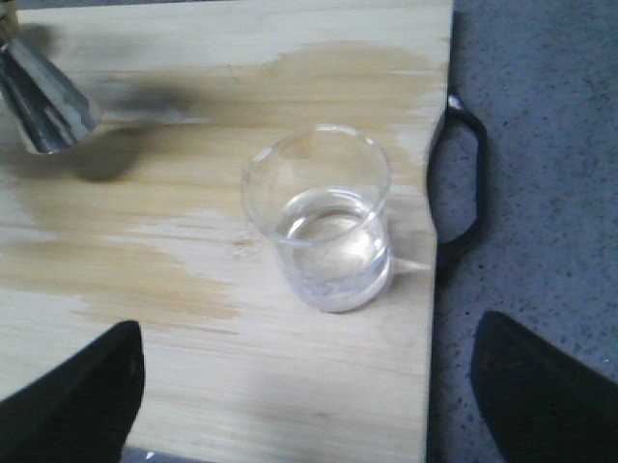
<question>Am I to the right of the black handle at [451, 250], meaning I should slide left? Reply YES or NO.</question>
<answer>NO</answer>
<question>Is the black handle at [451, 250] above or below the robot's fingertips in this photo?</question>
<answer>above</answer>
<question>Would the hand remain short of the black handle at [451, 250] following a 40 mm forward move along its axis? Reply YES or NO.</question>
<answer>YES</answer>
